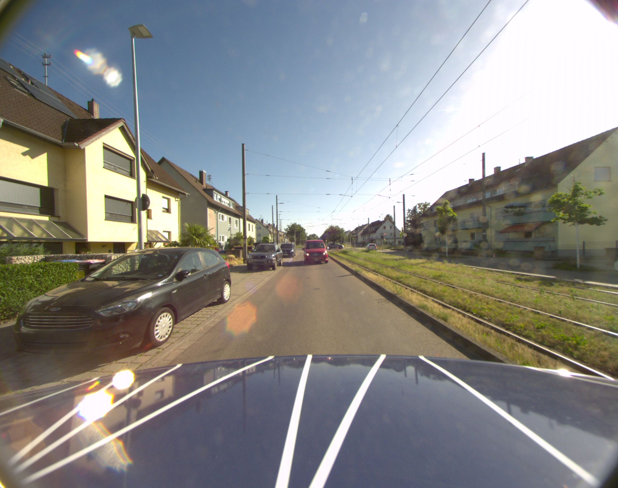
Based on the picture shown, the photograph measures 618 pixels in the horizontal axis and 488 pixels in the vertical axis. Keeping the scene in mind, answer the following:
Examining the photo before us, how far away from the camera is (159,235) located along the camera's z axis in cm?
1642

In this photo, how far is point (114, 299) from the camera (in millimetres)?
3146

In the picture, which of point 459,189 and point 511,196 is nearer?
point 511,196

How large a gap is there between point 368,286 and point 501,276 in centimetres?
691

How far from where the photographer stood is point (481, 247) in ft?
80.0

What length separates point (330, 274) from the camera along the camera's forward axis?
12248 millimetres

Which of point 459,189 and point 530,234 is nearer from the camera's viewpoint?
point 530,234

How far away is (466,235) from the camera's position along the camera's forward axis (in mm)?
32058

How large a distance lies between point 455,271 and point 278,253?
1061cm

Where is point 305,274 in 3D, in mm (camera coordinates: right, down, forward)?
(-244, 1553, 12132)

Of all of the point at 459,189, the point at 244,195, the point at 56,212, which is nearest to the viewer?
the point at 56,212

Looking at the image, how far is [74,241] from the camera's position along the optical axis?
1000 cm

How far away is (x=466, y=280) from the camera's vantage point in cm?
900

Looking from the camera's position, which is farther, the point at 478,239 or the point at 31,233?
the point at 478,239

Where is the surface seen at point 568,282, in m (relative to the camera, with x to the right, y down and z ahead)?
(10.87, 1.51, 9.12)

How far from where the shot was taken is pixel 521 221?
2223 centimetres

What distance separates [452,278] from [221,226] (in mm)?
26984

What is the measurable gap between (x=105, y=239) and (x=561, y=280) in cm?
2210

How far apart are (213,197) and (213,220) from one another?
10.4ft

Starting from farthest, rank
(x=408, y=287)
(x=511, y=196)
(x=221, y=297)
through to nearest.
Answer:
1. (x=511, y=196)
2. (x=408, y=287)
3. (x=221, y=297)

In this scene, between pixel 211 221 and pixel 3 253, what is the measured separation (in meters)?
18.7

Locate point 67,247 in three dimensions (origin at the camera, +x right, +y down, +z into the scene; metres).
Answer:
(-11.80, 0.03, 10.56)

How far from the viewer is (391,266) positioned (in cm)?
1458
